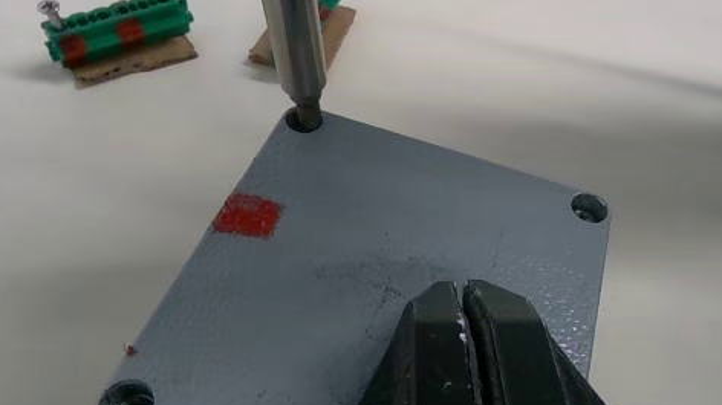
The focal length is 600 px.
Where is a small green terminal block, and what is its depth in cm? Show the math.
Position in the image: (94, 34)
Opposite edges: (48, 48), (187, 5)
Span in the image = sqrt((187 - 48)**2 + (48 - 5)**2) = 145 px
Physical span ~ 4.6 cm
Distance from the camera = focal length * physical span / span in the image = 600 * 4.6 / 145 = 19.0 cm
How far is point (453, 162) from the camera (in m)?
0.122
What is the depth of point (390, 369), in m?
0.087
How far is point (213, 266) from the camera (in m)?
0.099
